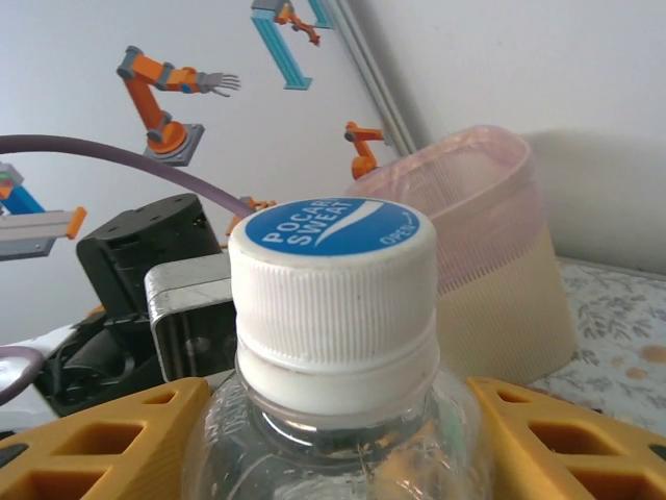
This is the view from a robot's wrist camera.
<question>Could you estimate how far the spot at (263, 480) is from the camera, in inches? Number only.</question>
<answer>2.6</answer>
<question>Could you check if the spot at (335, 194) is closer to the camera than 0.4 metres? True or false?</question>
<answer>false</answer>
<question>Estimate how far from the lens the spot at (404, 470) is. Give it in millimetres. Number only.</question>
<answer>65</answer>
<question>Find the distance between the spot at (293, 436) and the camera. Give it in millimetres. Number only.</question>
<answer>68</answer>
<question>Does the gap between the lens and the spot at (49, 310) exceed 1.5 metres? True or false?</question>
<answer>false</answer>
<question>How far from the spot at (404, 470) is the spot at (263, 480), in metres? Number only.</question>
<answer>0.023</answer>
